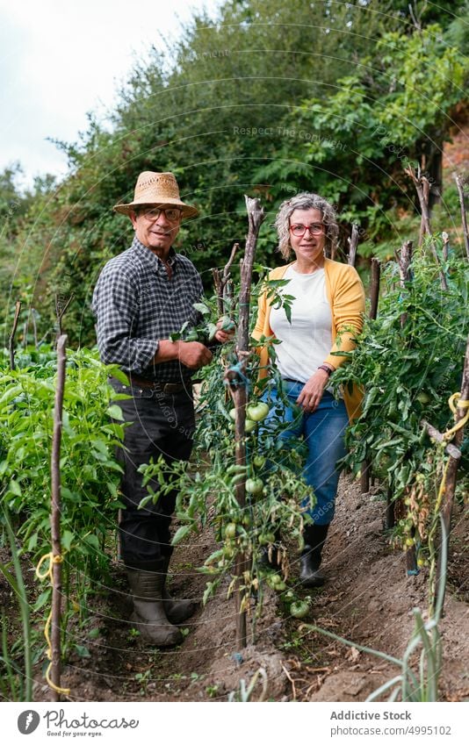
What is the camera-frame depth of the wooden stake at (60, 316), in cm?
286.3
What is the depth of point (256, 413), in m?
2.29
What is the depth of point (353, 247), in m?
3.67
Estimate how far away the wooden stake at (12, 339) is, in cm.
337.4
